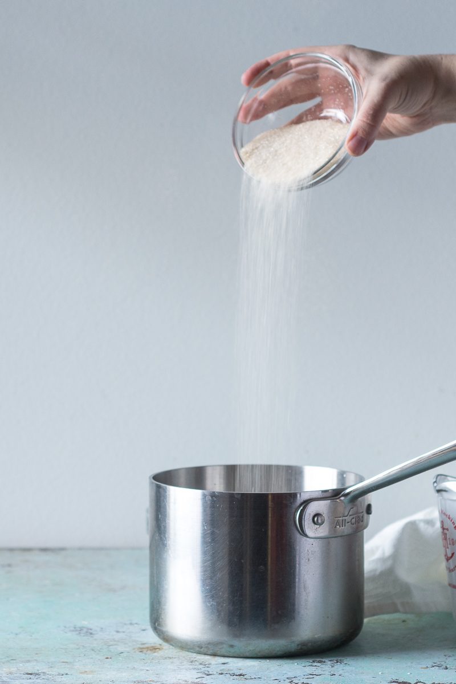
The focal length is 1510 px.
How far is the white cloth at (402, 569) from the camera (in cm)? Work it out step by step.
Edge pixels: (426, 508), (426, 613)
Physical size ≈ 8.2 cm
Apparent size = 613 − 508 = 105 px
Distance from the camera = focal length × physical size / apparent size = 1510 × 8.2 / 105 = 117.9 cm
